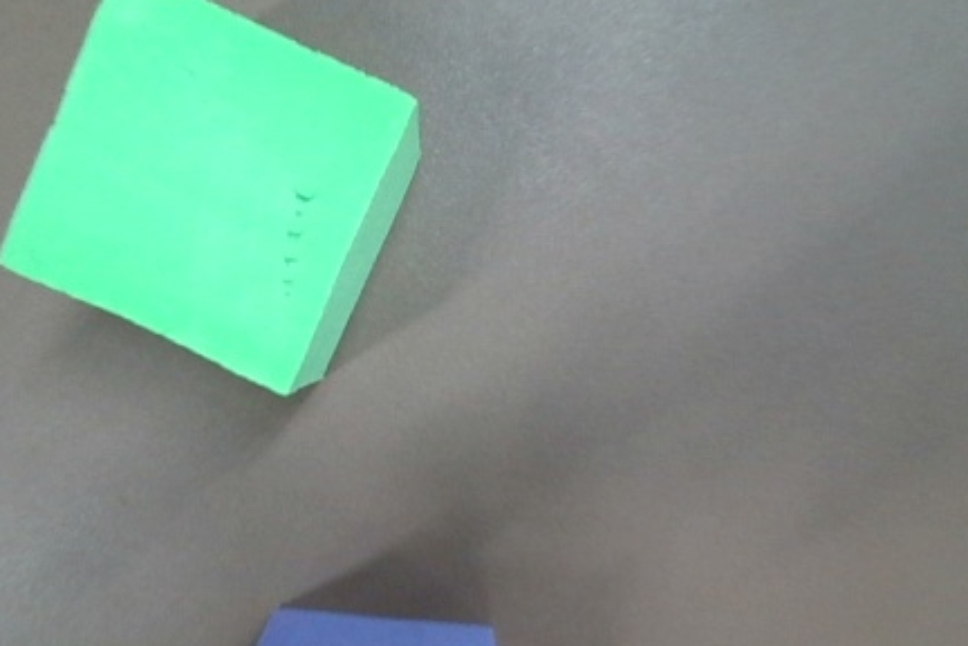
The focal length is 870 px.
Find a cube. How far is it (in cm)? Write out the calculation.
Location: (220, 178)
Opposite edges: (146, 327), (280, 35)
Span in the image = sqrt((280 - 146)**2 + (327 - 35)**2) = 321 px
Actual span ~ 5.9 cm
Distance from the camera = focal length * actual span / span in the image = 870 * 5.9 / 321 = 16.0 cm
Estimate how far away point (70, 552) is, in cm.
22.9
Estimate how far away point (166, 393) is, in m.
0.224
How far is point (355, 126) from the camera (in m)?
0.160
